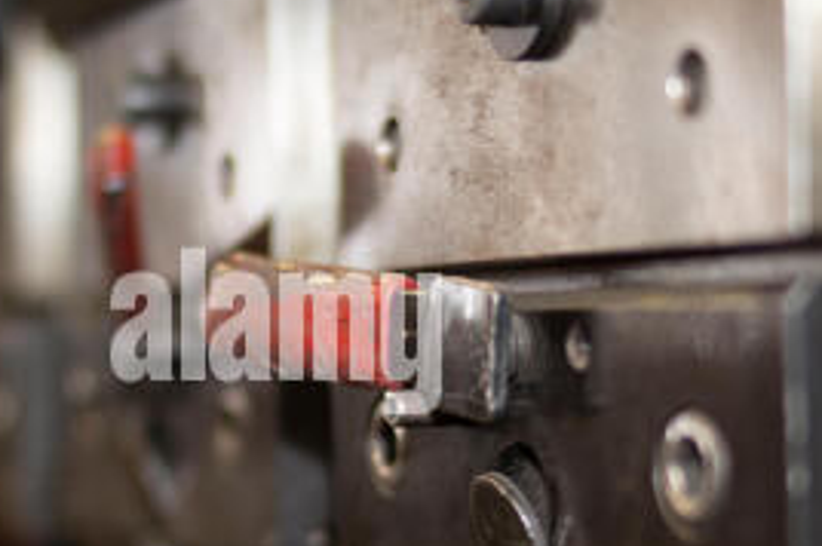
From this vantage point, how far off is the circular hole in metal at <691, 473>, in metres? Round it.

0.51 m

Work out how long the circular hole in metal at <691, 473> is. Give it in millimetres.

24 mm

